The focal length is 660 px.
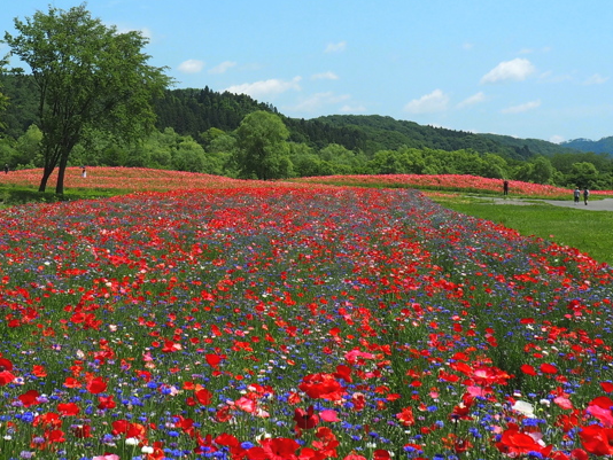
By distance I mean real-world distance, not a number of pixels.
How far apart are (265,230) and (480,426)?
1302 centimetres

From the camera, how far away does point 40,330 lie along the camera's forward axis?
7556 millimetres

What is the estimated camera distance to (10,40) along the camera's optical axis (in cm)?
3953

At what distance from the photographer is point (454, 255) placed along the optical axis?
47.1ft

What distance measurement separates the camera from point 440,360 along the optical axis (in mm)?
6274

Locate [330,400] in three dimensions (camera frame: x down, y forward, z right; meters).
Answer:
(1.10, 4.43, 0.16)

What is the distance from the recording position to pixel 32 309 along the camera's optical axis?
8294mm

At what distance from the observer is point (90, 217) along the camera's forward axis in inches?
786

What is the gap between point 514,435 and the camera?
9.80 feet

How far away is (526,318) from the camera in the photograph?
8.70 metres

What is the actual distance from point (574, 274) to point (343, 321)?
24.0ft

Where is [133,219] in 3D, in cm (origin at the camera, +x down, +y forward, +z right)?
(-34, 1945, -505)

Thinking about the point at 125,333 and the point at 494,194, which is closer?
the point at 125,333

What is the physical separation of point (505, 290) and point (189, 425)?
7.78 m

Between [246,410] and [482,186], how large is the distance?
189ft

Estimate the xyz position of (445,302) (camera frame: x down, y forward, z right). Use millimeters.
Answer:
(1007, 9484, 1989)

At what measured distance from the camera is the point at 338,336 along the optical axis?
6.82 meters

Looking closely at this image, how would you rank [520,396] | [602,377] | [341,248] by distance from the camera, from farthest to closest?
[341,248]
[602,377]
[520,396]

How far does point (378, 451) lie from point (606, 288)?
919 cm

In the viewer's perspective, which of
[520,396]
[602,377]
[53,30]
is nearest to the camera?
[520,396]

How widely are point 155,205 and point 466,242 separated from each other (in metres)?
13.2

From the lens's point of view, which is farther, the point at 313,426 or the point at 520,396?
the point at 520,396

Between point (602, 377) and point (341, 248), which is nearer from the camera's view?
point (602, 377)
